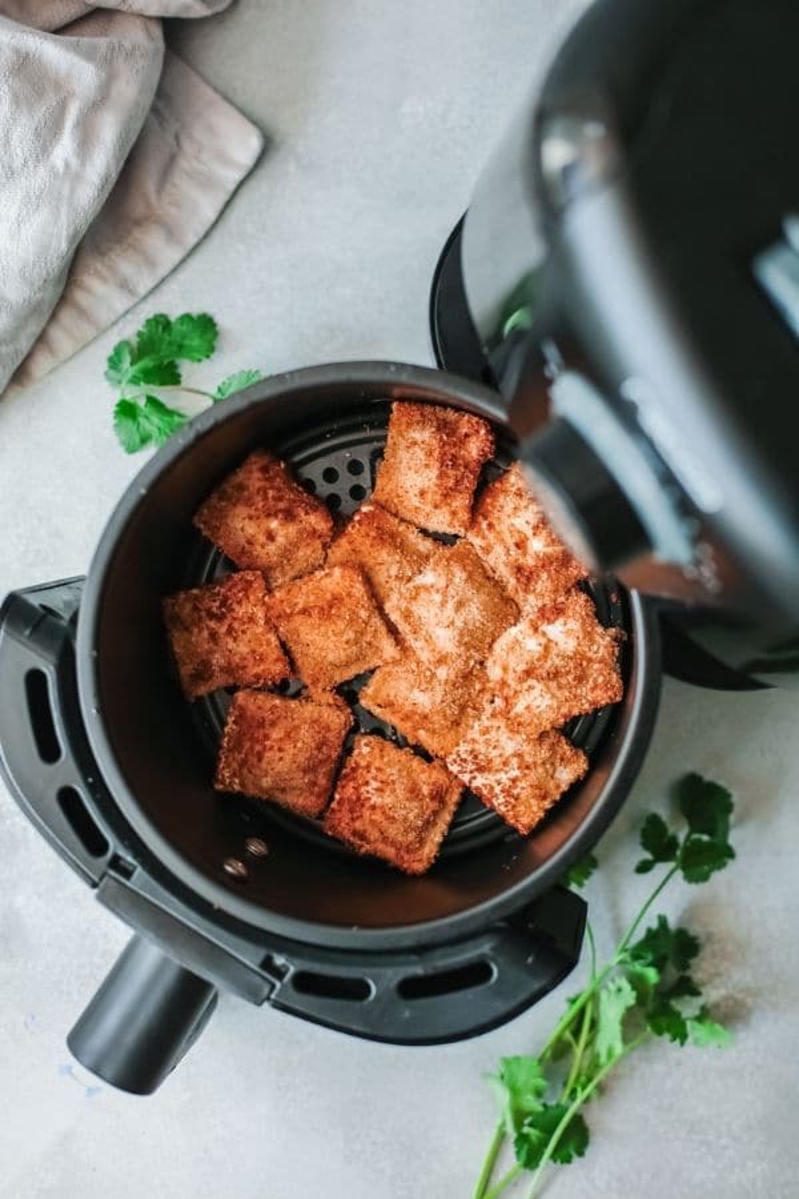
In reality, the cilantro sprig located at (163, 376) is 6.1 centimetres wide.
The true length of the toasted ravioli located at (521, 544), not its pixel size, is 5.1 centimetres.
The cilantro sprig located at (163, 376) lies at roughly 71.1 centimetres from the camera.
